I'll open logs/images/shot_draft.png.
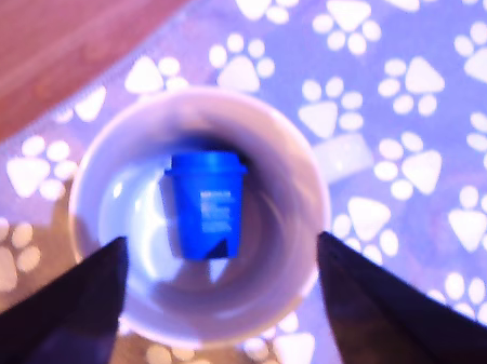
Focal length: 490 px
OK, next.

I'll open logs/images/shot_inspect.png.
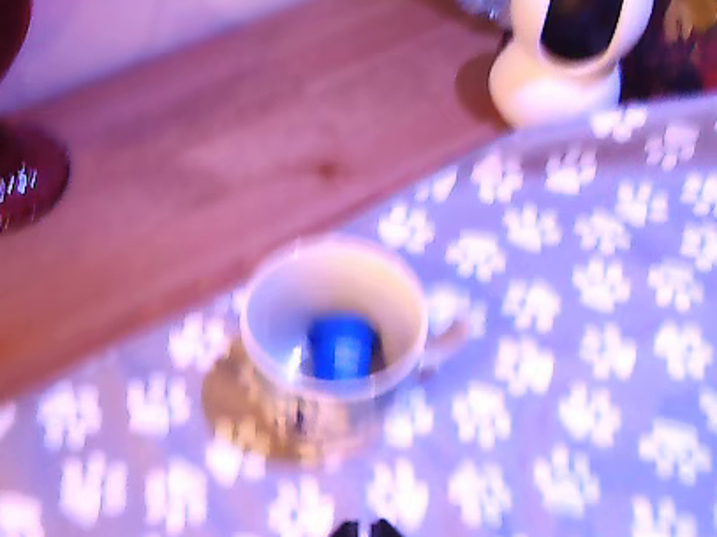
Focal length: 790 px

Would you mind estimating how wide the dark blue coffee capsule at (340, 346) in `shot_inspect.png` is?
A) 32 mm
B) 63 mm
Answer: A
